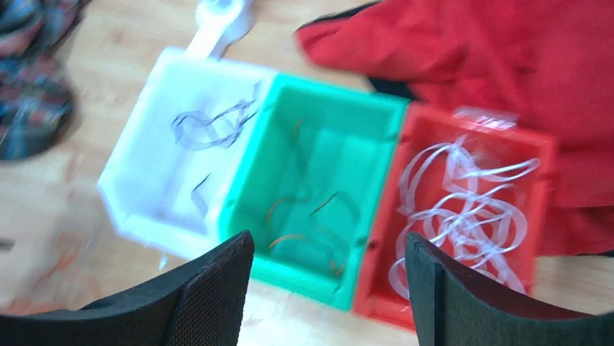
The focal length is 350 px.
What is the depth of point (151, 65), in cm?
43.2
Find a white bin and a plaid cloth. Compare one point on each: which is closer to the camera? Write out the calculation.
White bin: at (172, 227), depth ≈ 32.8 cm
Plaid cloth: at (37, 20), depth ≈ 41.7 cm
Comparison: 32.8 < 41.7
Closer: white bin
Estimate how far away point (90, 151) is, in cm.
41.1
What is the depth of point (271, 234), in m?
0.356
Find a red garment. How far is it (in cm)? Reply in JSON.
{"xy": [582, 65], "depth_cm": 25.8}
